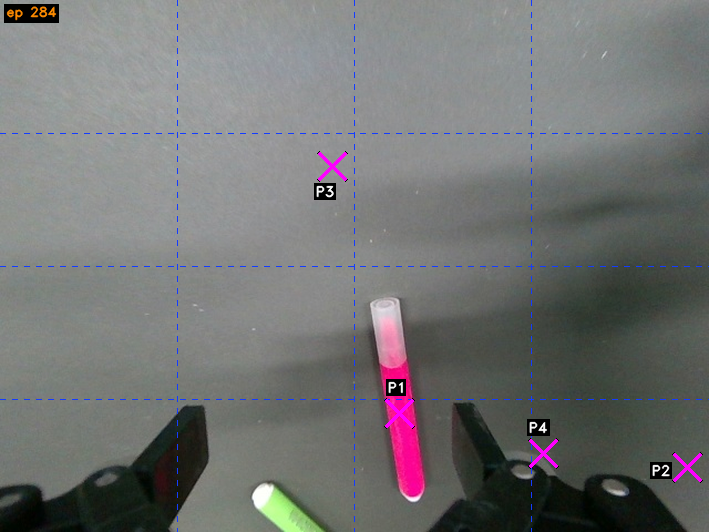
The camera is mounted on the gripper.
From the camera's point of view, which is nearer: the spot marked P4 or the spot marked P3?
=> the spot marked P3
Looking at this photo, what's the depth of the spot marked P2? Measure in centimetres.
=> about 26.4 centimeters
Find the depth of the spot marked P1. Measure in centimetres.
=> about 24.6 centimeters
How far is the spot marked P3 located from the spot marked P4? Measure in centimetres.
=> about 21.3 centimeters
